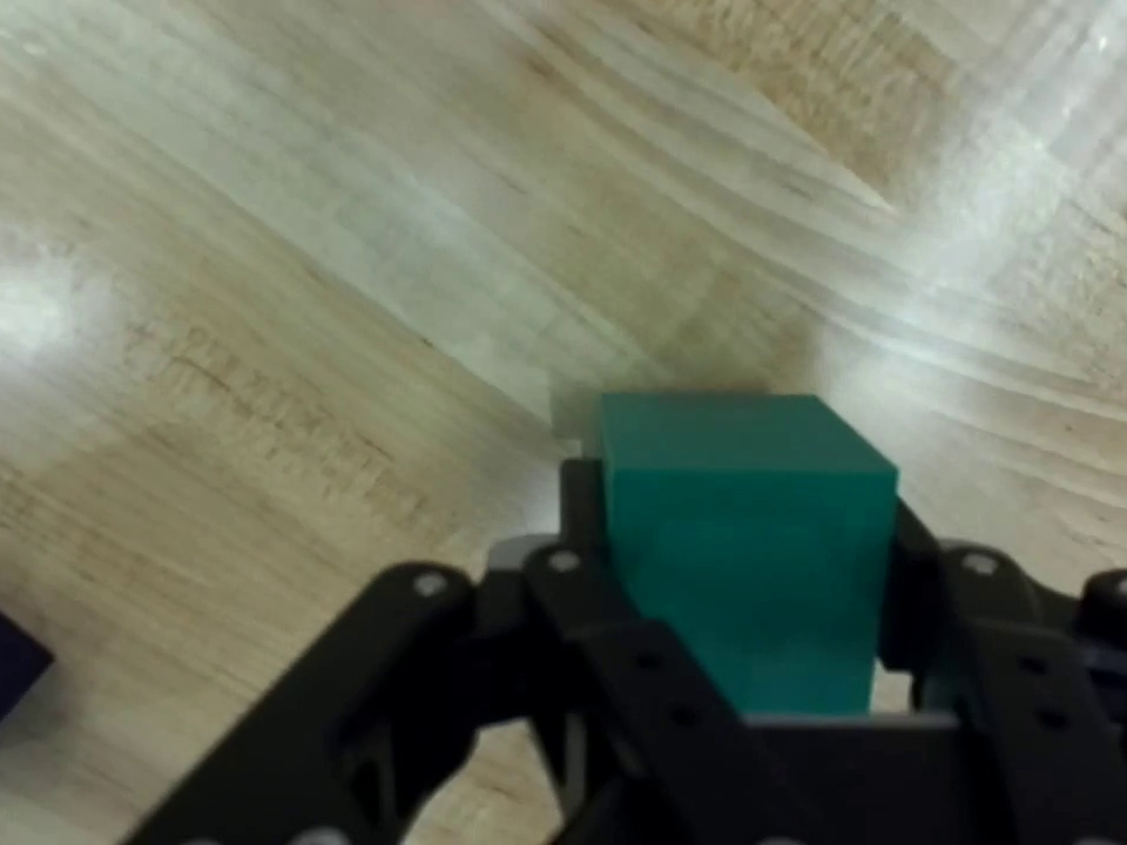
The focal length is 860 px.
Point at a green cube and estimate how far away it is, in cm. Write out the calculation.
Location: (746, 586)
Endpoints: (611, 553), (889, 553)
Size in the image = 889 - 611 = 278 px
True size ≈ 4.5 cm
Distance = focal length × true size / size in the image = 860 × 4.5 / 278 = 13.9 cm
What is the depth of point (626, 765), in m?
0.08
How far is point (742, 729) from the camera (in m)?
0.08
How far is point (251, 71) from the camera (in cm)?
16.2
